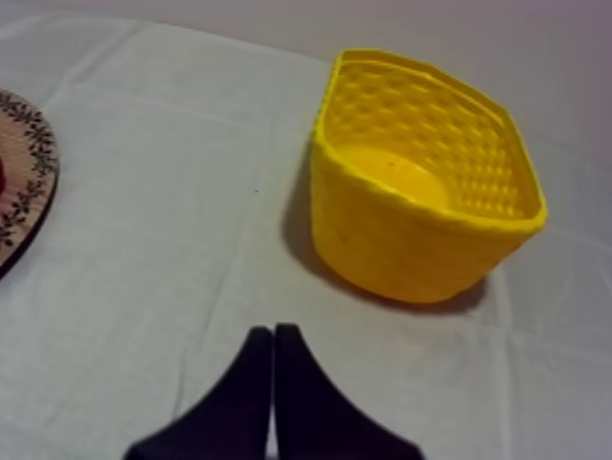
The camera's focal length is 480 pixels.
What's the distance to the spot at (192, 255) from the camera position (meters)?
around 0.337 m
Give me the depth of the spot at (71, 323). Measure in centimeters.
around 27.1 cm
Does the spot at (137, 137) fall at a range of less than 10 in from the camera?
no
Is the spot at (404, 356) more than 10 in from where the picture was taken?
yes
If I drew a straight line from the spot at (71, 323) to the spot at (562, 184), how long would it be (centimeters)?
around 60.1 cm
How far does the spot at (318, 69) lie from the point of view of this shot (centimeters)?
around 59.4 cm
